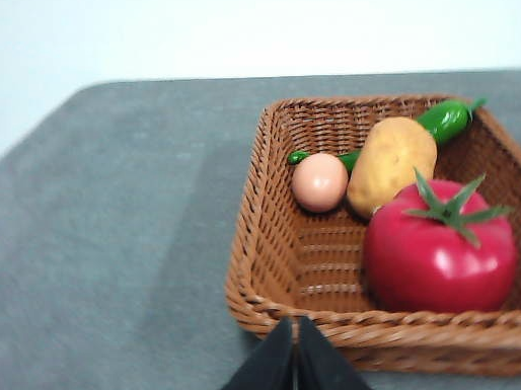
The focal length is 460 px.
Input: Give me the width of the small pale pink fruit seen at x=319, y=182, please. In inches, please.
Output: Approximately 1.6 in.
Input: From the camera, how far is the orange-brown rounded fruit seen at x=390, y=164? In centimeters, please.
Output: Approximately 31.4 cm.
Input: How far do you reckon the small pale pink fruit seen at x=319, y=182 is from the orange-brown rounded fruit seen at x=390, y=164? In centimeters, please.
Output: Approximately 5.4 cm.
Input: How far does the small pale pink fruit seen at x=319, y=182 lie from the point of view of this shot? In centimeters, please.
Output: Approximately 33.8 cm.
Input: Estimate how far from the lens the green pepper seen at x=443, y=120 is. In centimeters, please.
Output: Approximately 38.7 cm.
